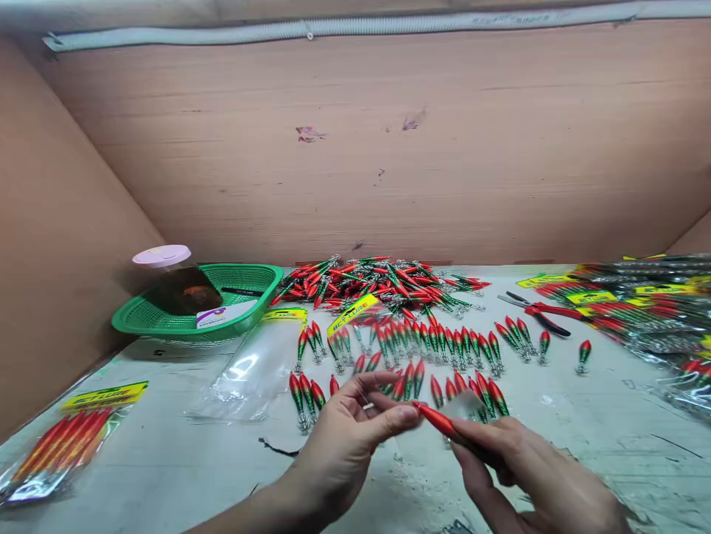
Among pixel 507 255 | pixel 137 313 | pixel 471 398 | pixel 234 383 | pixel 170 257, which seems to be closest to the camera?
pixel 471 398

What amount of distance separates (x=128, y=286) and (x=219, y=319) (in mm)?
201

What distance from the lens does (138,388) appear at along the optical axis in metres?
0.373

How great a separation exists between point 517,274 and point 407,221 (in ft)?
1.186

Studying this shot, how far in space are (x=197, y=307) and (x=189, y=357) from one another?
0.497ft

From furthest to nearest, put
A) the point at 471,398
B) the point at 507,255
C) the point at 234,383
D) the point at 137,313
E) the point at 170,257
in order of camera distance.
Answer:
the point at 507,255 > the point at 137,313 > the point at 170,257 > the point at 234,383 > the point at 471,398

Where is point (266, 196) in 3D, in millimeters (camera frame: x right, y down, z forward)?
(-180, -188, 476)

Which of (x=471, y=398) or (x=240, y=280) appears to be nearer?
(x=471, y=398)

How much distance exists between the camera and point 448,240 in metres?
0.534

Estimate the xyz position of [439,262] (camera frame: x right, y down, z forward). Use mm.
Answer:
(212, -16, 582)

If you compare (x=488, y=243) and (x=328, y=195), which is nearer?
(x=328, y=195)

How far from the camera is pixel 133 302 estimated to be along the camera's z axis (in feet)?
1.573

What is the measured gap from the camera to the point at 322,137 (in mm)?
395

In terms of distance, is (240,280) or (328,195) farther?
(240,280)

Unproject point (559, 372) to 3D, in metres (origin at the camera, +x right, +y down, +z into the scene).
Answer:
(0.320, 0.220, 0.358)

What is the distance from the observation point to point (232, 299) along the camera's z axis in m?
0.575

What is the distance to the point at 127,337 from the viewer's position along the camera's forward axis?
0.472m

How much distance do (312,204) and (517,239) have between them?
0.473 meters

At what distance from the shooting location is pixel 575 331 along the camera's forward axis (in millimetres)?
432

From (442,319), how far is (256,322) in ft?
1.248

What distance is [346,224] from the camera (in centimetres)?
51.6

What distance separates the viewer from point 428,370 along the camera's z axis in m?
0.369

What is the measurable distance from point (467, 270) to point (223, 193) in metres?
0.611
